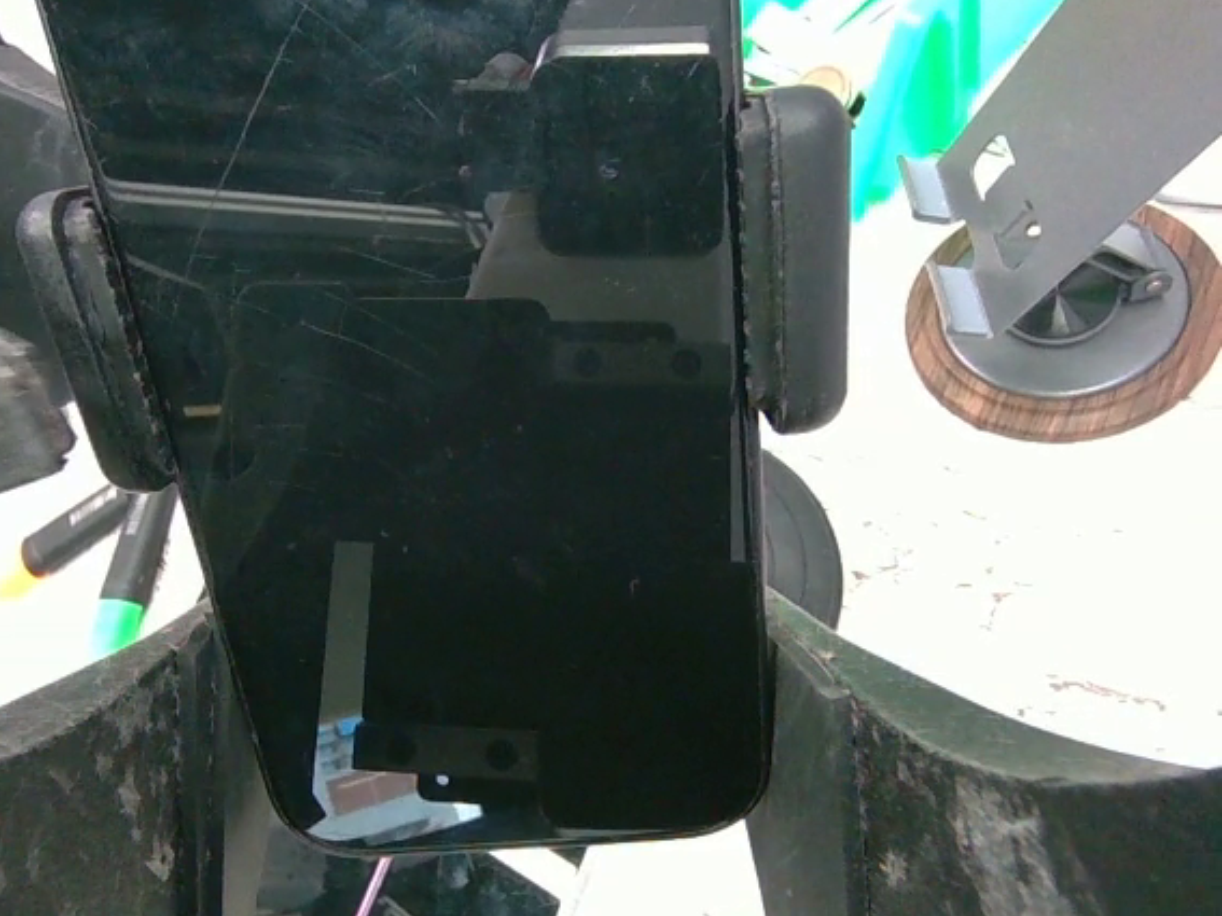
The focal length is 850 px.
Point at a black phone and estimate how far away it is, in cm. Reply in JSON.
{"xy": [419, 201], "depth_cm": 8.9}
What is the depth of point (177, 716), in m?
0.10
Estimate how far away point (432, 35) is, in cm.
8.4
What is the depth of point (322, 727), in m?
0.11
